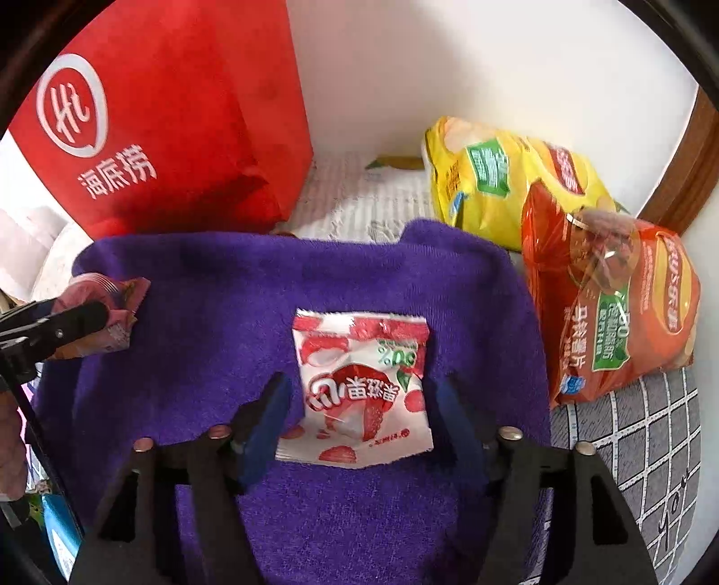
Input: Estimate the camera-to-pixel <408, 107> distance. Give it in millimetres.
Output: 194 mm
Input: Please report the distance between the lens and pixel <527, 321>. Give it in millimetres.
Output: 104 mm
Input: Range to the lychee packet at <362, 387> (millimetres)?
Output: 115 mm
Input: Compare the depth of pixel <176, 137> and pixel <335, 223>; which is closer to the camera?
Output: Pixel <176, 137>
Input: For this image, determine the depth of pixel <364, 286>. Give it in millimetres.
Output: 136 mm
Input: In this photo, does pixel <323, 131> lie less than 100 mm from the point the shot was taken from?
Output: No
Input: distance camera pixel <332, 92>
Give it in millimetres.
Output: 182 mm
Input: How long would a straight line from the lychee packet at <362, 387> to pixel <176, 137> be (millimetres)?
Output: 155 mm
